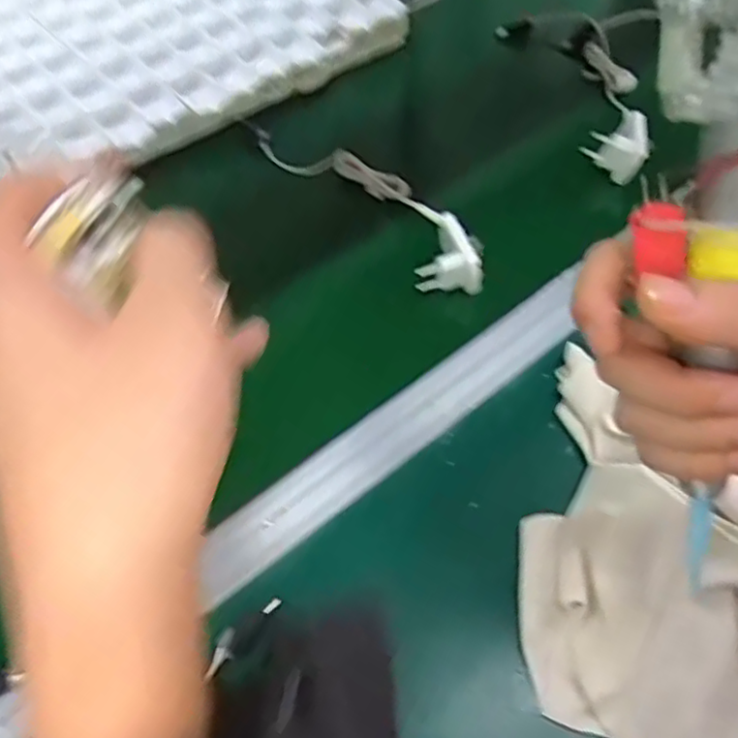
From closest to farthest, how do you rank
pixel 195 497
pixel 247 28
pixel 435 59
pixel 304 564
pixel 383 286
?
pixel 195 497 < pixel 304 564 < pixel 383 286 < pixel 247 28 < pixel 435 59

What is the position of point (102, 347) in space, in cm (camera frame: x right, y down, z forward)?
(-6.5, -0.5, 16.0)

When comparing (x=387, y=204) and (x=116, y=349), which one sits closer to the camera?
(x=116, y=349)

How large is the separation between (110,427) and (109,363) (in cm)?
1.6

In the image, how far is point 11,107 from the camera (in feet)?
2.104

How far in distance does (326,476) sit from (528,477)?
13.5 cm

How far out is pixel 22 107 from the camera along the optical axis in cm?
63.8

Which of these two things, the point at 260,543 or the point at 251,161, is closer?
the point at 260,543

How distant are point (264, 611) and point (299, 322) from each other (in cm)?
32.0

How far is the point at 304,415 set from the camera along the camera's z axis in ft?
2.183

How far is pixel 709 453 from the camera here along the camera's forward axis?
9.18 inches

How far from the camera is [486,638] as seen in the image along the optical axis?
392 millimetres

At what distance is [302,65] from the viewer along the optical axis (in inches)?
26.65

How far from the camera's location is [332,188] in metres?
0.618

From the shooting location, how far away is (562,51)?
74.9 centimetres

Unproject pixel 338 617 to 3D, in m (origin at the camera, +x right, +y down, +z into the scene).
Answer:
(-0.018, 0.147, 0.388)

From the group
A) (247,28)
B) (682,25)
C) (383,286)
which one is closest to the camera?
(682,25)

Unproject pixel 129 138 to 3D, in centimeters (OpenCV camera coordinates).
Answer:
(-22.1, -21.2, 60.5)

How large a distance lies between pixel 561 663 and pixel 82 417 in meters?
0.307

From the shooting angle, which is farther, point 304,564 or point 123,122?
point 123,122

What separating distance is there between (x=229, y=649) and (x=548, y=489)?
0.221 meters

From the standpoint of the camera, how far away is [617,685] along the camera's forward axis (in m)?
0.338

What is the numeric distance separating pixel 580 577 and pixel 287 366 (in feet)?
1.209
